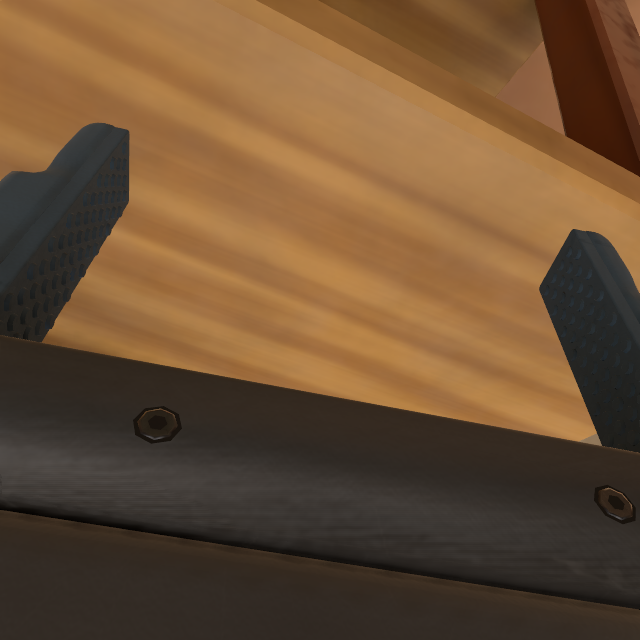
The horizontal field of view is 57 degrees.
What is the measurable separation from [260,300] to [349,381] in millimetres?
127

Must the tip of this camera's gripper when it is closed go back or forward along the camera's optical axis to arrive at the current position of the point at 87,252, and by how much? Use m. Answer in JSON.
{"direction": "back", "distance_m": 0.026}

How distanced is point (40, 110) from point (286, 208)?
14.2cm

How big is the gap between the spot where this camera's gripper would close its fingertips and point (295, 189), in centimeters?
19.8

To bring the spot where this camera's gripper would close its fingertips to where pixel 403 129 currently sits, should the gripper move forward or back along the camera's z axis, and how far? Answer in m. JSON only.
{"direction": "forward", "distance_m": 0.151}

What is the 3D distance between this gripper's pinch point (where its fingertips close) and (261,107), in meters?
0.174

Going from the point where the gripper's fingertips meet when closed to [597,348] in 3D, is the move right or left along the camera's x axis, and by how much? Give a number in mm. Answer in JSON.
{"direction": "right", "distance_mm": 53}

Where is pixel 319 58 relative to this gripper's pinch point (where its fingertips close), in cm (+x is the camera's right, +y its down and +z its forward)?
(-0.8, -9.5, 12.5)

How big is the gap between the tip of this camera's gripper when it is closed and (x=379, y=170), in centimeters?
18.4

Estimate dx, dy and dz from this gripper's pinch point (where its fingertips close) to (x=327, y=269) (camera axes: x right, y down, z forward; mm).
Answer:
(-3, -7, 245)

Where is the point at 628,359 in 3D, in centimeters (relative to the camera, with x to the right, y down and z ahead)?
(6.1, 0.8, 11.7)

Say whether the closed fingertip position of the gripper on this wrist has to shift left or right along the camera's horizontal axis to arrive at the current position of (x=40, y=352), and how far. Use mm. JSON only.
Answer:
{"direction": "left", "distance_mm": 38}

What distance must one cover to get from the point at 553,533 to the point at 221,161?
302 mm

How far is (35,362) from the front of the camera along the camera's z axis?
0.063m

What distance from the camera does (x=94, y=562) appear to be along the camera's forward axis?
48mm

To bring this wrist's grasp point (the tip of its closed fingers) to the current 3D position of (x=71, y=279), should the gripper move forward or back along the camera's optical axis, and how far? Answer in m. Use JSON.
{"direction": "back", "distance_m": 0.033}

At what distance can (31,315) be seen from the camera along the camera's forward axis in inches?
3.91

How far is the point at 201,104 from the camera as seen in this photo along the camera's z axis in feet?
0.988

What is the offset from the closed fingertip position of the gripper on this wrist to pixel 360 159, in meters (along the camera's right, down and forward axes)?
(0.014, -0.060, 0.169)

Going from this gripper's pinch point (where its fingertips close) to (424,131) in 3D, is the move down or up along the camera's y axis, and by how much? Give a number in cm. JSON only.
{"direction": "up", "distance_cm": 7.0}
